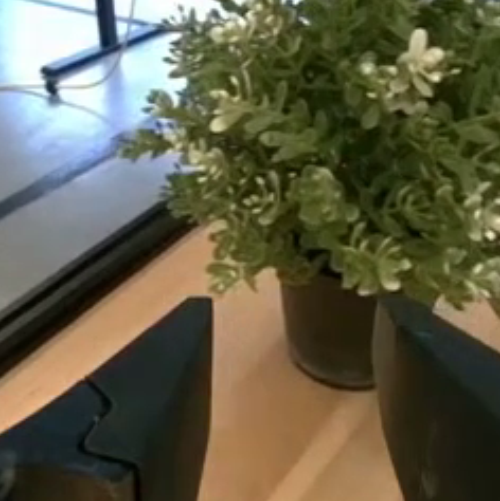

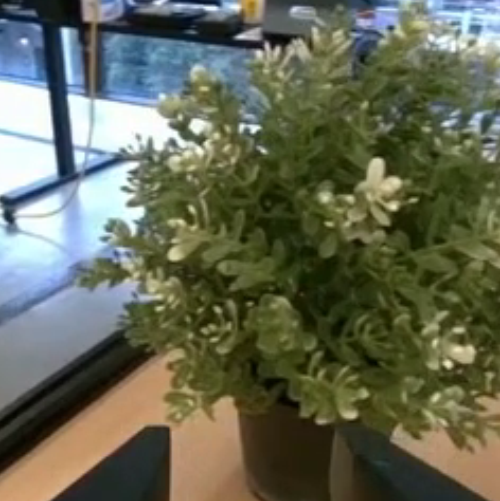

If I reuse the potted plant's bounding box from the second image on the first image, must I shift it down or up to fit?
up
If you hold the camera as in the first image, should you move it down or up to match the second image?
up
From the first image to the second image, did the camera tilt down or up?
up
